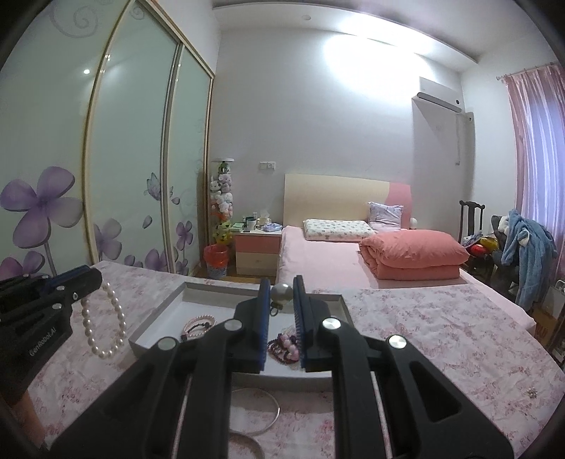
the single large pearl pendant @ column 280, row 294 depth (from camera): 0.12 metres
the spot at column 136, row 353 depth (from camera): 0.23 metres
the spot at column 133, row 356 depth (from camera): 0.23 metres
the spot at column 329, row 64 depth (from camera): 2.01 metres
